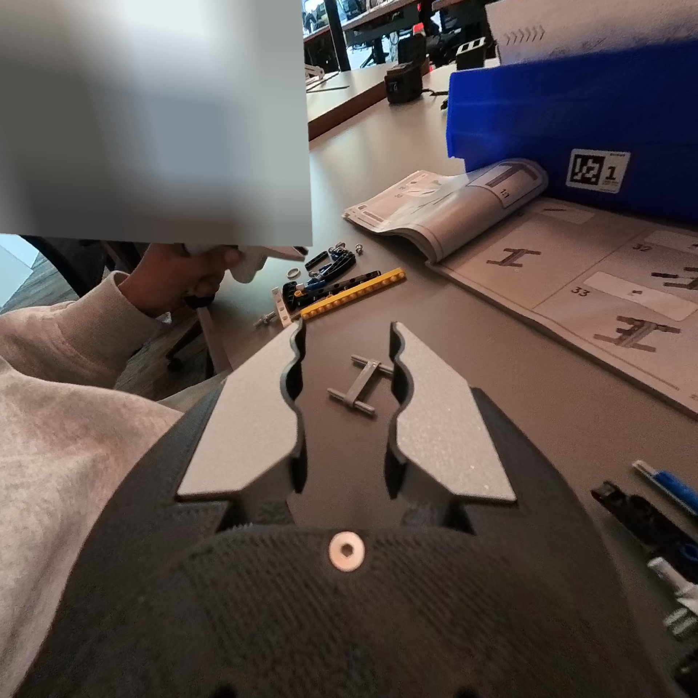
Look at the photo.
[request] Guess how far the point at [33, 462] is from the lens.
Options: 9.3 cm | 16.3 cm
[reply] 16.3 cm
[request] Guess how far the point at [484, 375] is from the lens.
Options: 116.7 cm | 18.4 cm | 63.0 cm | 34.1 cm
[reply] 18.4 cm
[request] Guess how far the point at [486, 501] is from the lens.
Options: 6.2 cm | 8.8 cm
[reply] 6.2 cm
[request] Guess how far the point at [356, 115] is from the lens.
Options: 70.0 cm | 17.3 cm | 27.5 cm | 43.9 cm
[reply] 70.0 cm
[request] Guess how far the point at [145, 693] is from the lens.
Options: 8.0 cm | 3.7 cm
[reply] 3.7 cm
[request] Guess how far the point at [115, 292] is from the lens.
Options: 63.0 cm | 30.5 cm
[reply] 30.5 cm
